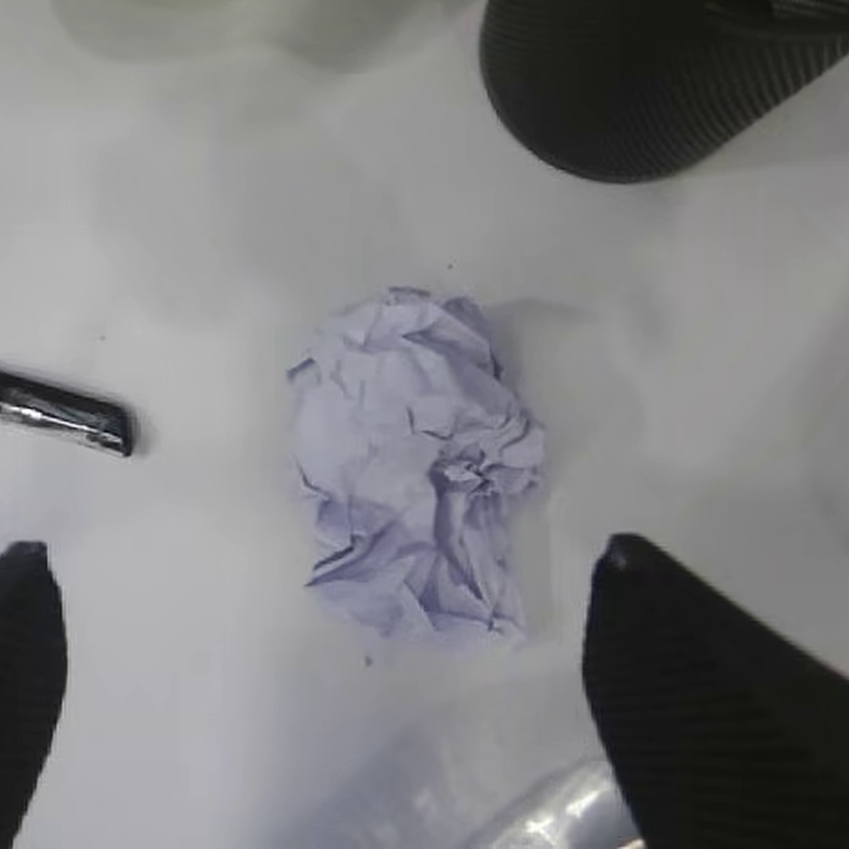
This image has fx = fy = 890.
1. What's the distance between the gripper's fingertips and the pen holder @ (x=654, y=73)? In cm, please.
12.6 cm
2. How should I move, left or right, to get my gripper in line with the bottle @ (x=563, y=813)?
right
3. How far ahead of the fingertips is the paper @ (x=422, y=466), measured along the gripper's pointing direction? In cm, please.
7.9 cm
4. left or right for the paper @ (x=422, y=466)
right
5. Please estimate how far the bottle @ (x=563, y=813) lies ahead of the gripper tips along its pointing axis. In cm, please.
7.0 cm
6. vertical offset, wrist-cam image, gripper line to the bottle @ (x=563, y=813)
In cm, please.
down 13.4 cm
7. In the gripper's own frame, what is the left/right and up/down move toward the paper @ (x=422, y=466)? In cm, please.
right 2.5 cm and down 3.1 cm
